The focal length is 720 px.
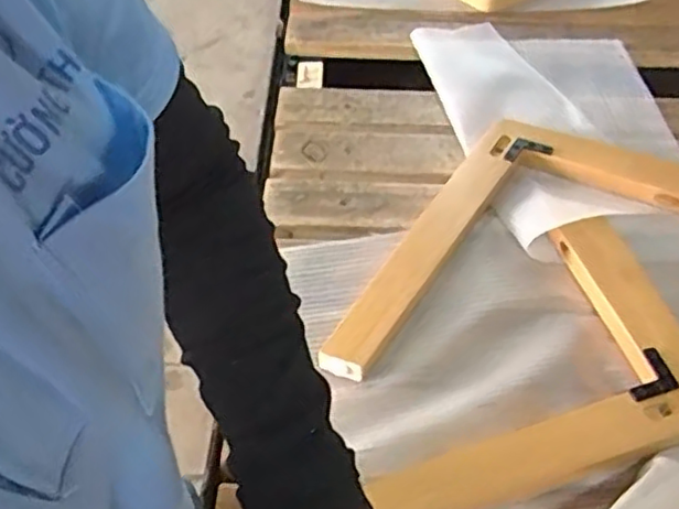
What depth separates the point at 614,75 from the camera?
1092 mm

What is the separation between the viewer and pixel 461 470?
2.105ft

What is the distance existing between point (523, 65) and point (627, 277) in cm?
48.4

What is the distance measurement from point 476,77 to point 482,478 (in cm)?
66.1

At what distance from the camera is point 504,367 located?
0.72 m

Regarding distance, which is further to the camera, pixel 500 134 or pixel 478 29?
pixel 478 29

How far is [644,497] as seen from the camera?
53.4cm

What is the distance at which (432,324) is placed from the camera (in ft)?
2.52

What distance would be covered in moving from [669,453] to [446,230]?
13.29 inches

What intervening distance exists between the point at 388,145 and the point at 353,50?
0.28 metres

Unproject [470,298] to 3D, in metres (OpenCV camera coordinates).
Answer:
(0.145, 0.048, 0.798)

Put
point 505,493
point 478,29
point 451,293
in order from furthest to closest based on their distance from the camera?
point 478,29 > point 451,293 > point 505,493

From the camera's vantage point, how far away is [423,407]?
0.69 meters

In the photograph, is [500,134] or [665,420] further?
[500,134]

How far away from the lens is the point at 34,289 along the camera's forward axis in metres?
0.20

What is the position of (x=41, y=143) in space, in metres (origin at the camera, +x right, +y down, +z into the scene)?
(-0.087, -0.032, 0.211)

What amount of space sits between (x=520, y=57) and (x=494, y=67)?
0.05 metres

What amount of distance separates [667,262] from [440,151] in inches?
12.49

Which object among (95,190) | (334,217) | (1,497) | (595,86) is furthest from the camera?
(595,86)

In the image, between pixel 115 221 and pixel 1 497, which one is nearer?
pixel 1 497

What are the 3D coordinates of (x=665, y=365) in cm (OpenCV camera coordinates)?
(31.5, 10.7, 69.1)

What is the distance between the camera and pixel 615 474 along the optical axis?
63.0 cm

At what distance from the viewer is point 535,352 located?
723mm
